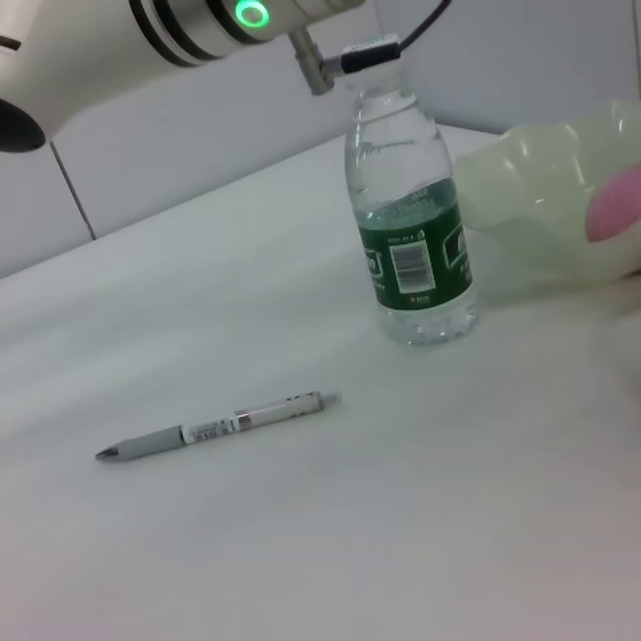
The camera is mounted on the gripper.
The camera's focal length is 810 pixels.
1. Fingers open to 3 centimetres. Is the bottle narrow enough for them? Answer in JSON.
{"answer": false}
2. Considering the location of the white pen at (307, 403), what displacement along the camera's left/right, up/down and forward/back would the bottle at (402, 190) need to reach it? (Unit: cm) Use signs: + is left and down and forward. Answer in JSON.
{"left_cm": 5.2, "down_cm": 12.0, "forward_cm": 1.6}
